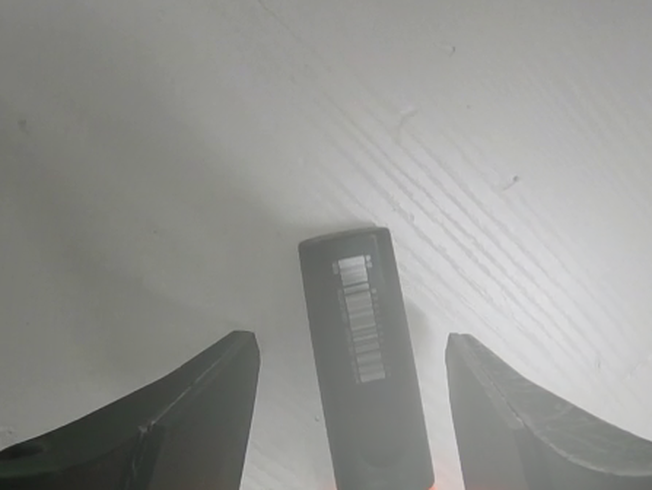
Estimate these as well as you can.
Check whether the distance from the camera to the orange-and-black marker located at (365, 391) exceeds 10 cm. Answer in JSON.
{"result": true}

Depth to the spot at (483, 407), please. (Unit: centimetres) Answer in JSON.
{"result_cm": 9.7}

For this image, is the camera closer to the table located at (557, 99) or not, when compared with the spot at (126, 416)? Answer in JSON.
{"result": false}

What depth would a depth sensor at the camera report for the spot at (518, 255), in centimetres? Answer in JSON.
{"result_cm": 15.8}

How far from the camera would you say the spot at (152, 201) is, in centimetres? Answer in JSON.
{"result_cm": 14.3}

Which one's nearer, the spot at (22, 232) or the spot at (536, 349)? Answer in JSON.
{"result": "spot at (22, 232)"}

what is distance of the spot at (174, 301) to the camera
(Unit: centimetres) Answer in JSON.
{"result_cm": 14.7}

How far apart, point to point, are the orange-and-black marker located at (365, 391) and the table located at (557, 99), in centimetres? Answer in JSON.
{"result_cm": 9.4}

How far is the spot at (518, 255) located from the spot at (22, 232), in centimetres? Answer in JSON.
{"result_cm": 12.7}

